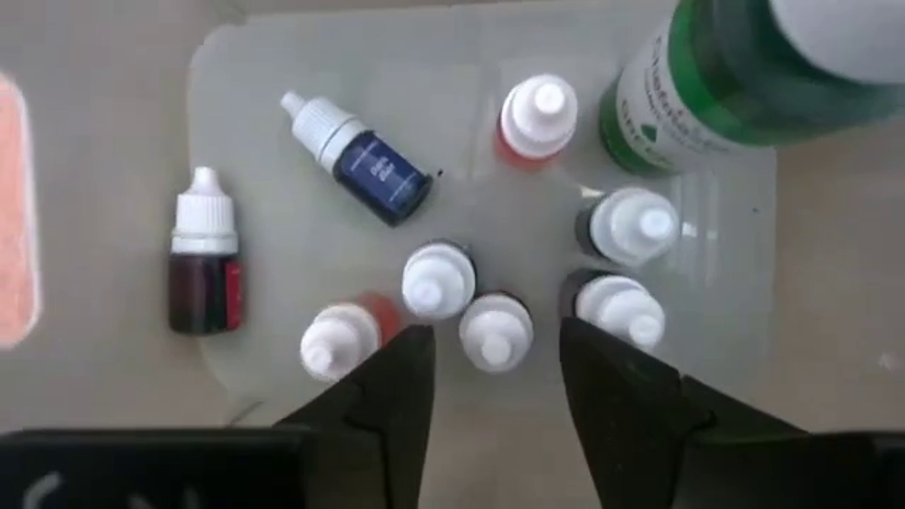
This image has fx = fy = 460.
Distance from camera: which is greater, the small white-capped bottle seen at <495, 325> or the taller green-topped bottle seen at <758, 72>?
the small white-capped bottle
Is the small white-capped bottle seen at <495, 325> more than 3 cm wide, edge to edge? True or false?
false
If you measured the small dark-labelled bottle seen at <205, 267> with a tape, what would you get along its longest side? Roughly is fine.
around 5 cm
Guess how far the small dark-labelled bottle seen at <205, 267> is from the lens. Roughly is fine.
around 13 cm
